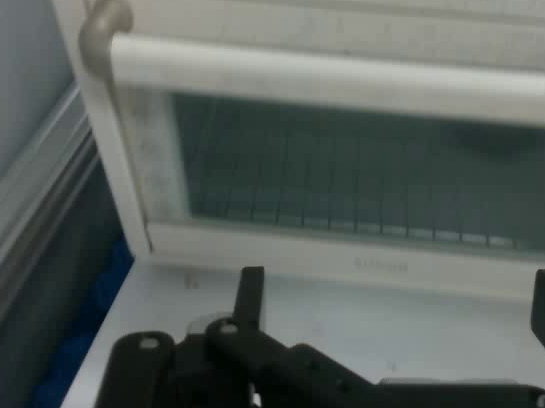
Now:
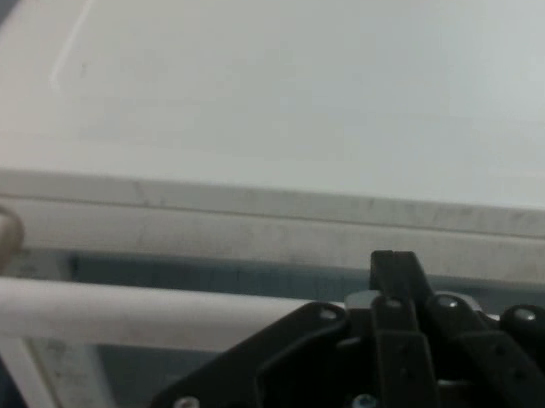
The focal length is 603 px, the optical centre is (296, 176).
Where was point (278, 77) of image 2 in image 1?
out of view
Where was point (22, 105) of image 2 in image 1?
out of view
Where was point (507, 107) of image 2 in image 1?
out of view
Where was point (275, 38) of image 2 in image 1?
out of view
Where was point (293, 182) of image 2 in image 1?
out of view
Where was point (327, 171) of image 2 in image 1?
out of view
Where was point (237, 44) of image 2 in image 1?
out of view
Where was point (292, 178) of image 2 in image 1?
out of view
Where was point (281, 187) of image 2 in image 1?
out of view
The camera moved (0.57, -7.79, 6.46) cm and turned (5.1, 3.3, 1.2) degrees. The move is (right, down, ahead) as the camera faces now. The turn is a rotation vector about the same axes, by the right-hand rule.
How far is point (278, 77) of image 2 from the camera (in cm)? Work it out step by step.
In image 1: out of view, so can't triangulate
Depth by eye: about 29.3 cm
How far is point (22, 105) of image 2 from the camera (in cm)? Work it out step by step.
In image 1: out of view, so can't triangulate
Depth by eye: about 26.7 cm
